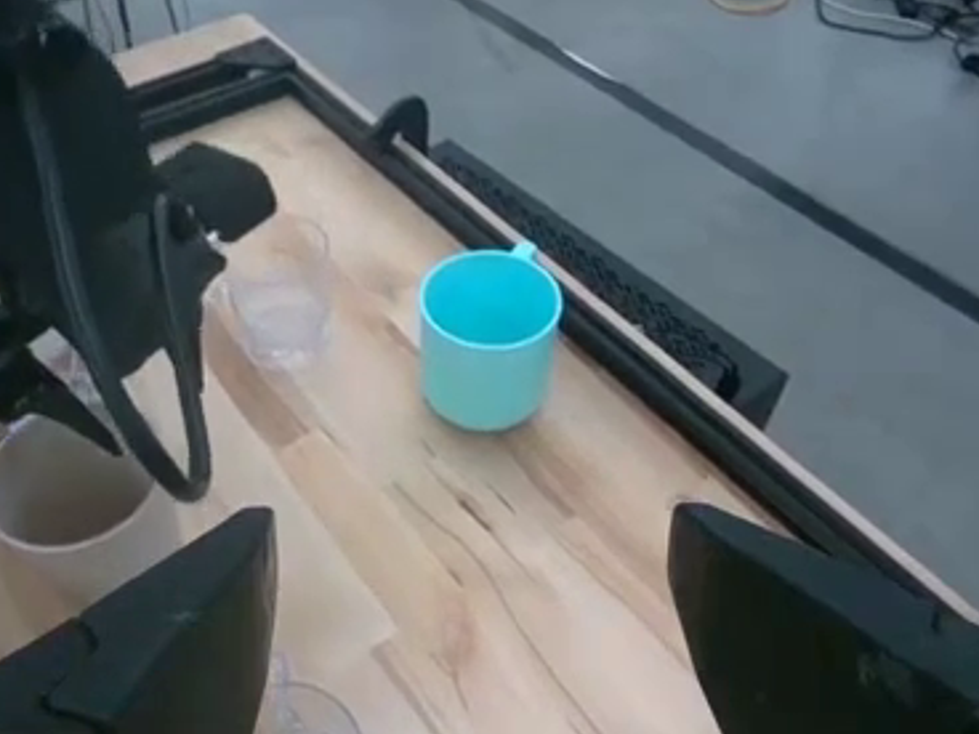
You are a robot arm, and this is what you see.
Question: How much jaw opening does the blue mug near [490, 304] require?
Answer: 0.078 metres

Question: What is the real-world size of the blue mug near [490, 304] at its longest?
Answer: 0.112 metres

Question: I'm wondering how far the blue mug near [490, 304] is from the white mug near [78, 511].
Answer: 0.278 metres

